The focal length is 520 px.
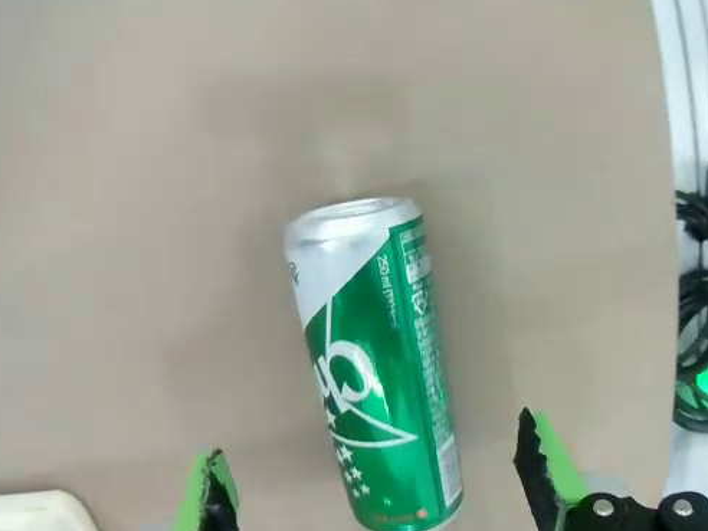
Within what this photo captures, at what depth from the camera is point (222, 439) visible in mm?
234

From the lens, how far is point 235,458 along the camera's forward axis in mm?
236

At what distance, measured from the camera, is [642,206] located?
227 mm

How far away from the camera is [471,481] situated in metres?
0.251

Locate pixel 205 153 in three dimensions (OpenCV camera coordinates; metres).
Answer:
(-0.062, -0.047, 0.206)

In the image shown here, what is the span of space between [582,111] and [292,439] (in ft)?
0.669

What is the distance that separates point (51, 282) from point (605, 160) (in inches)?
10.28

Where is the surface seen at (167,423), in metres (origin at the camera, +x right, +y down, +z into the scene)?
(-0.090, 0.074, 0.230)

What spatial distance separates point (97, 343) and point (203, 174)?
92 millimetres

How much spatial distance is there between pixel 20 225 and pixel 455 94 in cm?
20.1

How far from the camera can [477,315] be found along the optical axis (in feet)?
0.759

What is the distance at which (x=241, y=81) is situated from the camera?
0.202 meters

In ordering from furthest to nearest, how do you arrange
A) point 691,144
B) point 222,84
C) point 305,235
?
point 691,144
point 222,84
point 305,235

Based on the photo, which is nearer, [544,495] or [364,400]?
[544,495]

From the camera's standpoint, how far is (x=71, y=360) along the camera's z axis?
219 millimetres

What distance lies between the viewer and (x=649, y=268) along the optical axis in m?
0.234

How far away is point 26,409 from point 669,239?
33.9cm

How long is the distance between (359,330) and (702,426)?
37.8 cm

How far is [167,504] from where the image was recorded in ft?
0.786

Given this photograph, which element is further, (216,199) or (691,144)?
(691,144)

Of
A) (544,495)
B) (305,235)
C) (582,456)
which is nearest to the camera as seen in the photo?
(544,495)

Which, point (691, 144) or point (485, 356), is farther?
point (691, 144)

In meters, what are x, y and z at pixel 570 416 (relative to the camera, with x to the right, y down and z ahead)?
(0.113, 0.078, 0.248)
